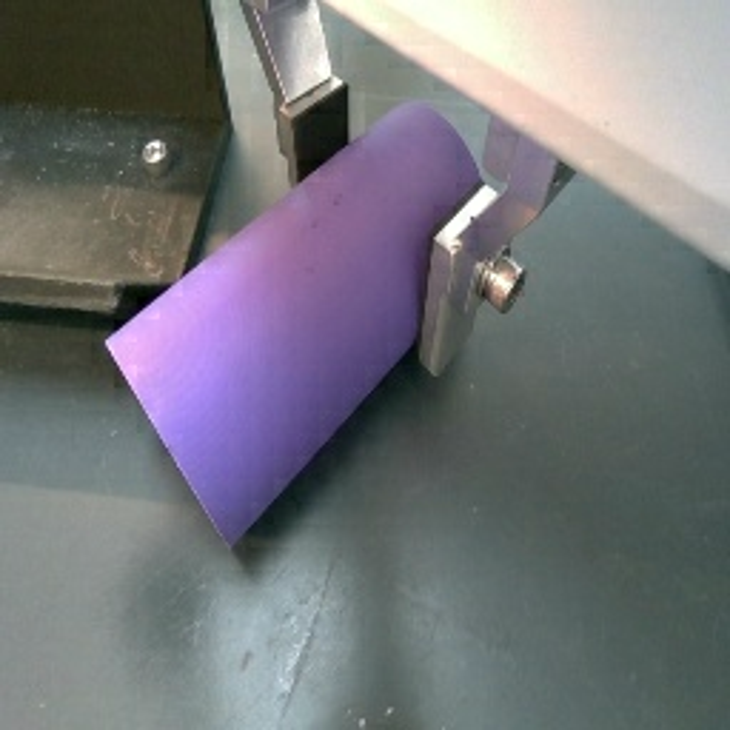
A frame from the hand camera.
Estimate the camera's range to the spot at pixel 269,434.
11.4 centimetres

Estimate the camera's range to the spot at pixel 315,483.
13.5 centimetres

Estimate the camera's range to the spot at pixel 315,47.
13.8 centimetres

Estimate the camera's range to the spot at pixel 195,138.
18.8 centimetres

